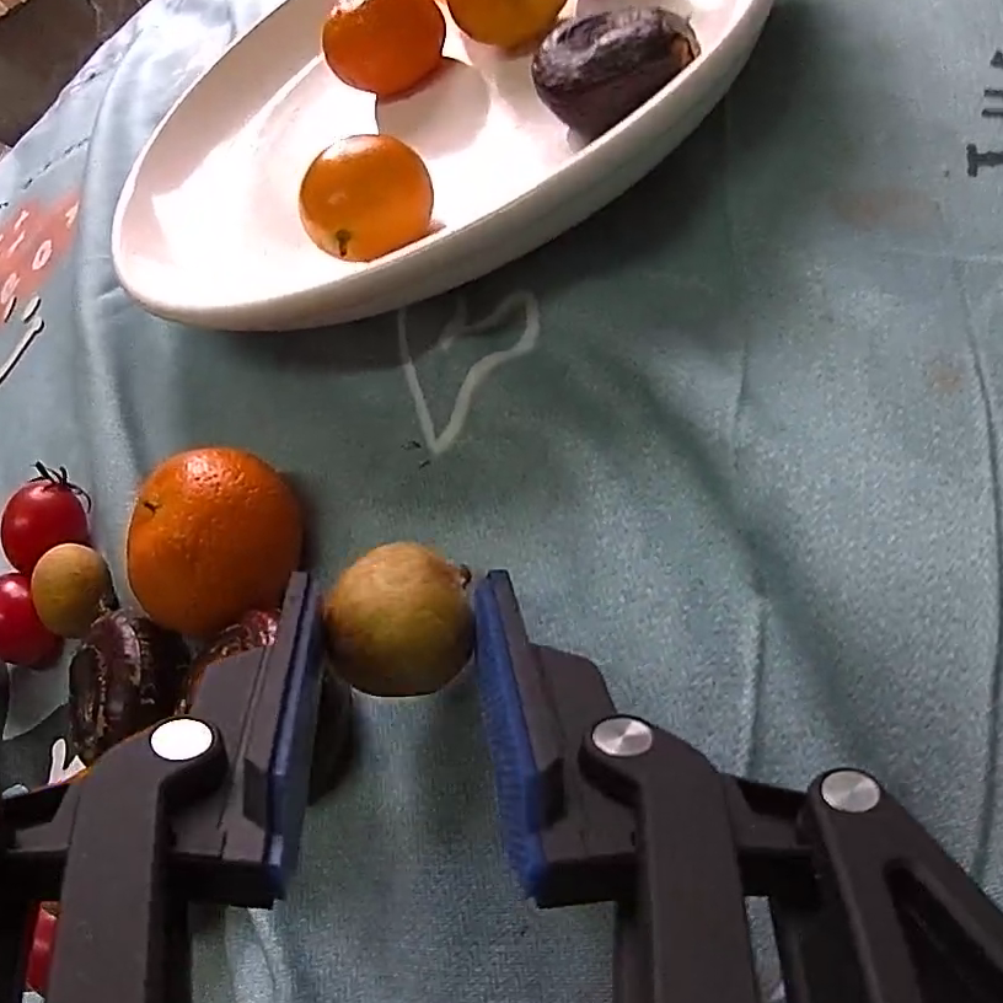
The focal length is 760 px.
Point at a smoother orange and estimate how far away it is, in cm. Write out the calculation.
Position in the image: (364, 193)
Edges: (304, 224), (425, 167)
Size in pixels = √((425 - 304)² + (224 - 167)²) = 134 px
Real size ≈ 3.4 cm
Distance = focal length · real size / size in pixels = 760 · 3.4 / 134 = 19.3 cm
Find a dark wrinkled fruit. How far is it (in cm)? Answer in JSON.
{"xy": [596, 65], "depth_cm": 16.9}
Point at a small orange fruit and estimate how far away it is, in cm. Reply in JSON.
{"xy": [385, 32], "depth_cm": 24.3}
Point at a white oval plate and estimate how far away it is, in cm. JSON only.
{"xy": [214, 248], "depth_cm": 26.0}
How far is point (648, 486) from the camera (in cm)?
13.3
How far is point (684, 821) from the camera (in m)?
0.062
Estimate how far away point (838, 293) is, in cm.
12.9
